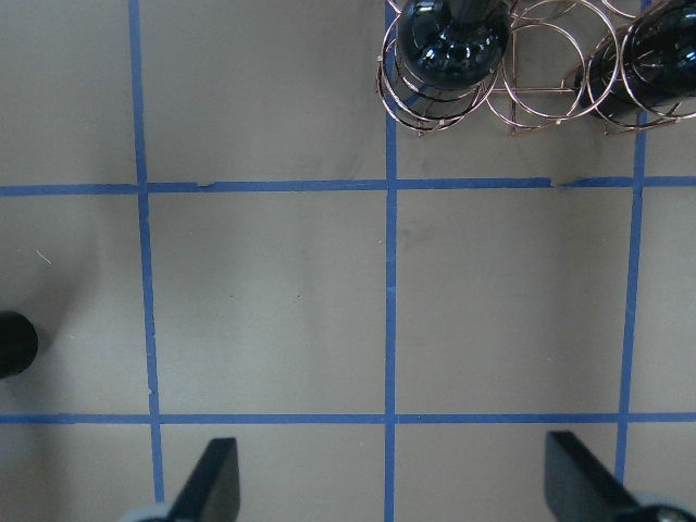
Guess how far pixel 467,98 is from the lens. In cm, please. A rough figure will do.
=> 40 centimetres
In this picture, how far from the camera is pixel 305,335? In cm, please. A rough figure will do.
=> 51 centimetres
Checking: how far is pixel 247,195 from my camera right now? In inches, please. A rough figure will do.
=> 19 inches
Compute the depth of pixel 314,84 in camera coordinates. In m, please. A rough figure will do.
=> 0.48 metres
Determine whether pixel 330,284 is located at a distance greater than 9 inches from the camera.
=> yep
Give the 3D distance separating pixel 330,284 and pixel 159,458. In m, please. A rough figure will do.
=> 0.26 metres
